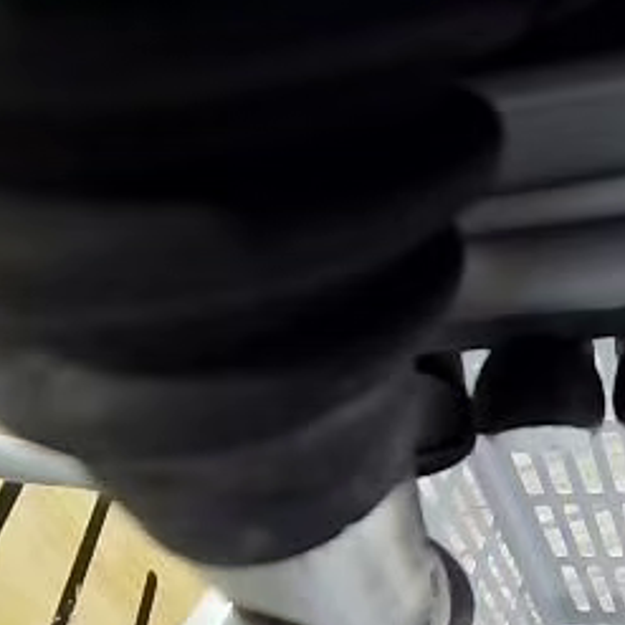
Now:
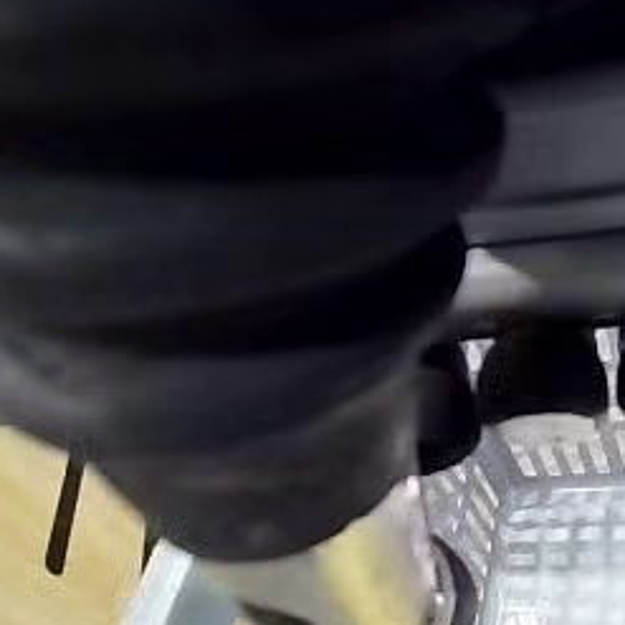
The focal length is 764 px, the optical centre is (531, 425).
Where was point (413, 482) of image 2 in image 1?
on the gripper
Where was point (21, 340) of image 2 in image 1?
on the gripper
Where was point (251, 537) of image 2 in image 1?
on the gripper
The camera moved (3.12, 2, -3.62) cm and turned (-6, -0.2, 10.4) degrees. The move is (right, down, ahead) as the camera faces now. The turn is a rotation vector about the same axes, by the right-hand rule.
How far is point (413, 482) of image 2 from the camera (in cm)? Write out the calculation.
Match in image 1: it moves with the camera, so can't triangulate
Estimated depth ≈ 8.2 cm
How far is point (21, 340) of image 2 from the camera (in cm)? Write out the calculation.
Match in image 1: it moves with the camera, so can't triangulate
Estimated depth ≈ 5.4 cm
